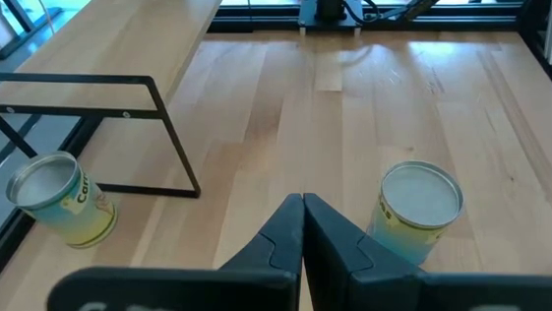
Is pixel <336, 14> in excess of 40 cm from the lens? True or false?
true
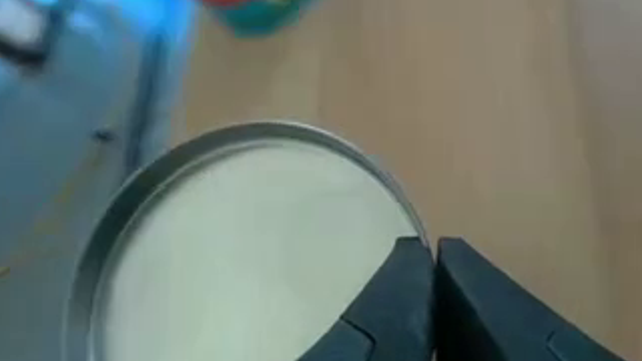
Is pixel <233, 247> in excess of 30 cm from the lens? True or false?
false
